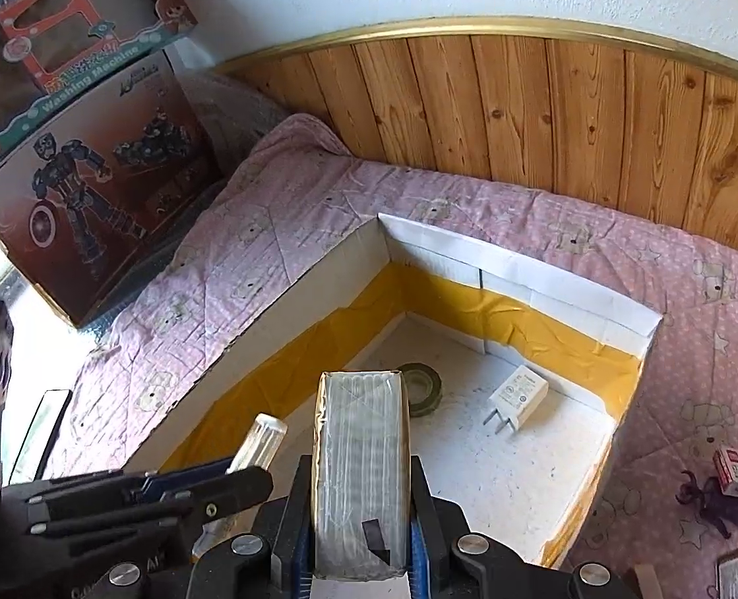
<question>Depth to the box @ <517, 305>, please.</question>
<answer>About 276mm</answer>
<question>How far do you reckon point <553, 237> is from the light tissue pack @ <362, 476>?</question>
<answer>About 419mm</answer>
<question>Point <351, 219> closer than the light tissue pack @ <362, 476>?</question>
<answer>Nope</answer>
<question>Find out if point <66, 244> is farther than 240mm from the camera</question>
<answer>Yep</answer>
<question>I want to know how far point <553, 237> is from the camera.</question>
<answer>About 430mm</answer>
<question>Taking 300mm as the threshold, is point <654, 269> beyond it from the camera?</question>
<answer>Yep</answer>
<question>need distance the box @ <517, 305> to point <609, 514></question>
<answer>About 167mm</answer>
<question>How far off is point <286, 56> from whoever took this picture?</question>
<answer>About 586mm</answer>
